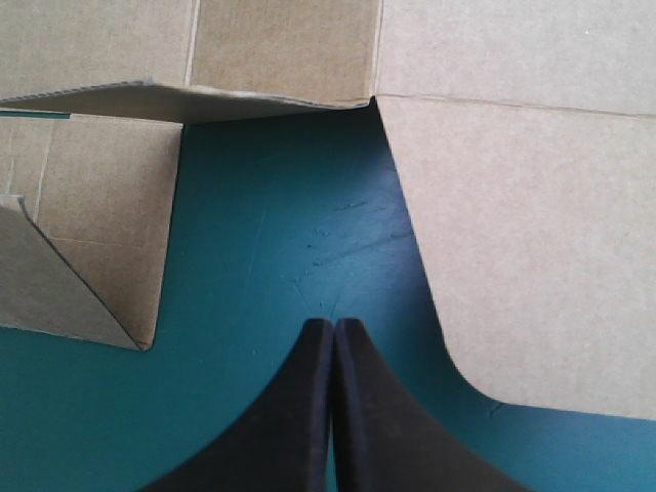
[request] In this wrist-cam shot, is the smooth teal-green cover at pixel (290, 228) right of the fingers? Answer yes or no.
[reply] no
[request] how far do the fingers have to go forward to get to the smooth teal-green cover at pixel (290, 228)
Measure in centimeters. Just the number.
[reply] 11.5
